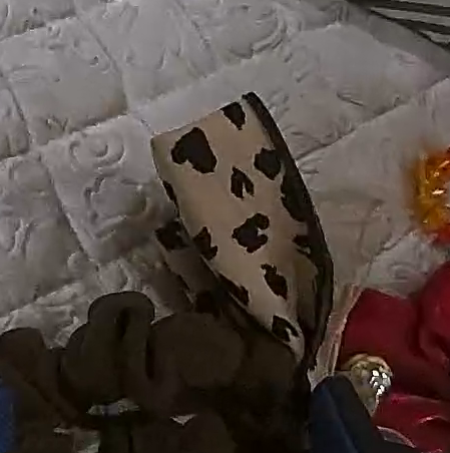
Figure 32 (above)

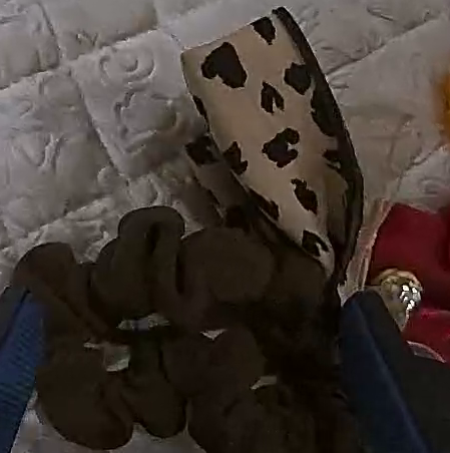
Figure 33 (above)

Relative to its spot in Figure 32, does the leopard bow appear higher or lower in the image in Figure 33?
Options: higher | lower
higher

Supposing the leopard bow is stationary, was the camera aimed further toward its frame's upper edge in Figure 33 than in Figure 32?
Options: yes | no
no

